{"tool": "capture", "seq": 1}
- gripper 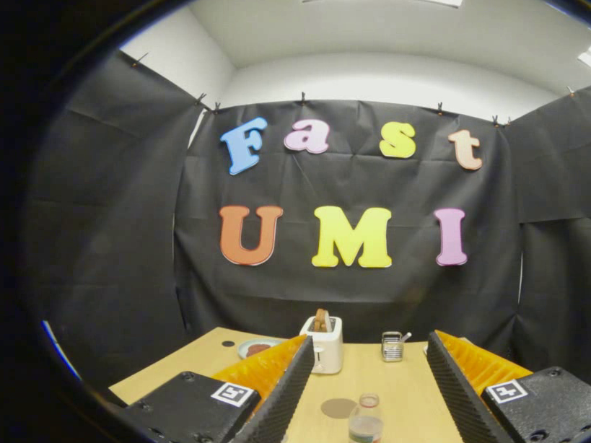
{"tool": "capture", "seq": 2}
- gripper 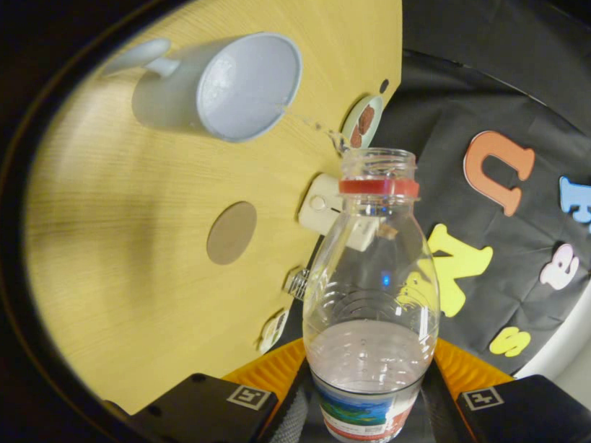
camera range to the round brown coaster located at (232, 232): 32 centimetres
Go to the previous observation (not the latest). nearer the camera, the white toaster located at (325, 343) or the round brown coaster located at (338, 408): the round brown coaster
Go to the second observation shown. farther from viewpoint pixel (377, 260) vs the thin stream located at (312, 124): the thin stream located at (312, 124)
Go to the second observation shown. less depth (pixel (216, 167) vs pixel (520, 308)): pixel (216, 167)
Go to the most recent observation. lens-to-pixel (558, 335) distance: 49 centimetres
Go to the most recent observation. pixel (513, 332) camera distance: 60 centimetres
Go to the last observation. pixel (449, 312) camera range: 69 centimetres
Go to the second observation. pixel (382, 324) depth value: 8 centimetres
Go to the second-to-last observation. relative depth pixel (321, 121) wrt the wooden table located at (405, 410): 83 centimetres
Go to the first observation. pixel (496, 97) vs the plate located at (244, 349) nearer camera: the plate located at (244, 349)
